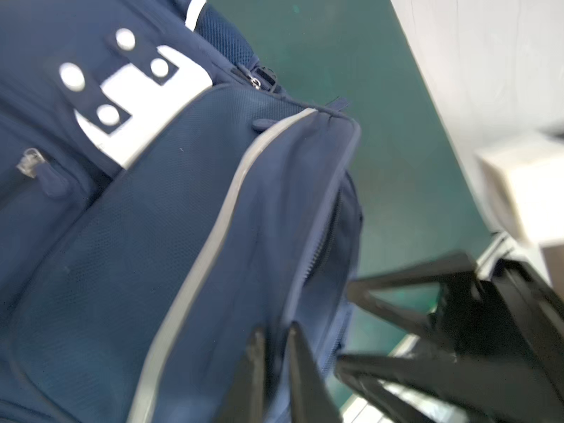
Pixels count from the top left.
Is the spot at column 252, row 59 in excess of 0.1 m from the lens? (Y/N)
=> Y
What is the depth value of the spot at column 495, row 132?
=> 0.523 m
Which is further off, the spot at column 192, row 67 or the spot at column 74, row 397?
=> the spot at column 192, row 67
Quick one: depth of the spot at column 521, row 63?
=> 0.454 m
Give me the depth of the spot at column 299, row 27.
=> 0.396 m
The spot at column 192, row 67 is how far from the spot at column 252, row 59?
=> 0.082 m
